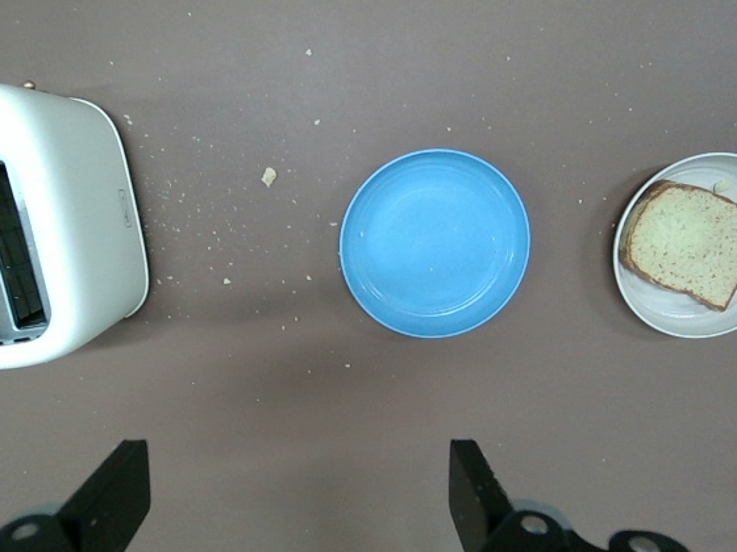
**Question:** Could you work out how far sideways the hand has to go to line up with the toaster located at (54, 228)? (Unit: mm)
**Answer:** My estimate is 202 mm left.

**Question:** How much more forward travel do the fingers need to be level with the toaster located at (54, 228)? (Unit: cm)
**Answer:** 22.8 cm more.

